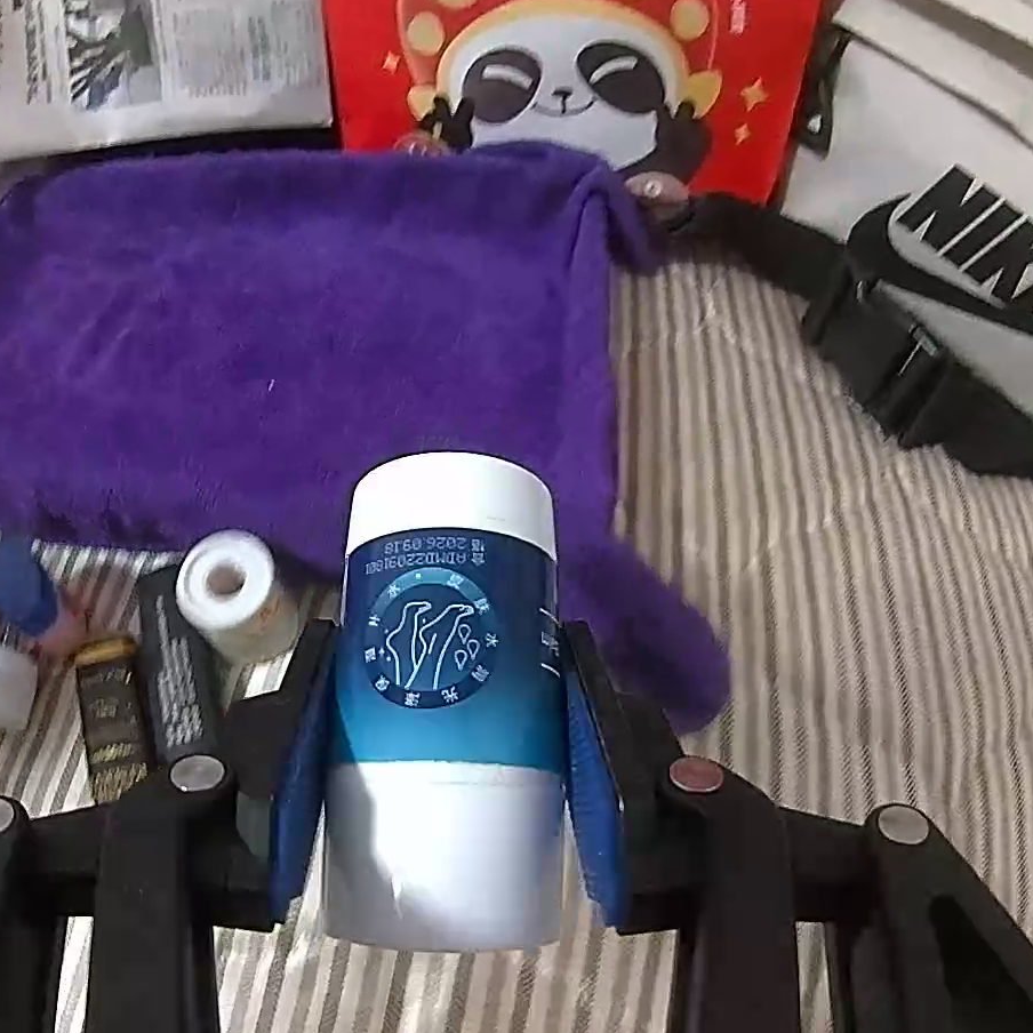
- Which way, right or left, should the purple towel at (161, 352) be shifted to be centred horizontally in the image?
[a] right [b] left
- [a] right
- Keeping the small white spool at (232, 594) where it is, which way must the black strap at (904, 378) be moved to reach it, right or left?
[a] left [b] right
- [a] left
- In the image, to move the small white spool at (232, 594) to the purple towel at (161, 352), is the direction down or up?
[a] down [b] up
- [b] up
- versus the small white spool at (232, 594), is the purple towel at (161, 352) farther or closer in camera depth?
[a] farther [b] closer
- [a] farther
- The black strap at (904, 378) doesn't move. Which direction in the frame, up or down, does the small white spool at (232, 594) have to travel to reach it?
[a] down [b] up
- [b] up
